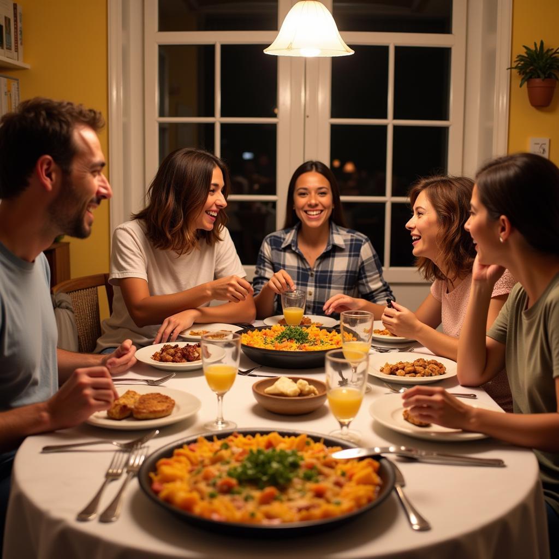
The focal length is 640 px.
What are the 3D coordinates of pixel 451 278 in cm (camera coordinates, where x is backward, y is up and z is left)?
(-231, 0, -62)

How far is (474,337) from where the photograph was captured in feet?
5.59

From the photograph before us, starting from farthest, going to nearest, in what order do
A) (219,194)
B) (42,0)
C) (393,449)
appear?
(42,0) → (219,194) → (393,449)

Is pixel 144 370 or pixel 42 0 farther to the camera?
pixel 42 0

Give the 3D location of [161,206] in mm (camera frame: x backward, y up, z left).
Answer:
(-2613, 299, 483)

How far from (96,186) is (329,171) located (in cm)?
183

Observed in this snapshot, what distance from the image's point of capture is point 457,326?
2.26 metres

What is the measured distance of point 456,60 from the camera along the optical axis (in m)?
4.02

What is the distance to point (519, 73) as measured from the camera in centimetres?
374

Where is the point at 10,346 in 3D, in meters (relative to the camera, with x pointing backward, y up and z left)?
(-1.49, -0.16, 0.63)

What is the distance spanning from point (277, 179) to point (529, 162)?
2.69m

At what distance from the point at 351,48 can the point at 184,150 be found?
1.89 m

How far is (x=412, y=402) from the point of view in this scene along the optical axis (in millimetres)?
1301

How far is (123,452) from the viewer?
1.22 meters

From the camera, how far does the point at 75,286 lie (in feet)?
8.96

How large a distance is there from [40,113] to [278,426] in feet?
3.03

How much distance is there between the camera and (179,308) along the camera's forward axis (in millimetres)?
2438

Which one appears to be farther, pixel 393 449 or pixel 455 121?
pixel 455 121

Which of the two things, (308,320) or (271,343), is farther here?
(308,320)

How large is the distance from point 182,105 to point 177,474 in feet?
11.3

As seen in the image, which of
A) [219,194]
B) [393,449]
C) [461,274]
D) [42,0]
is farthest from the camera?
[42,0]

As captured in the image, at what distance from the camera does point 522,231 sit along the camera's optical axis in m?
1.50

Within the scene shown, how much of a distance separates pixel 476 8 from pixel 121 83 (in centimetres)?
225
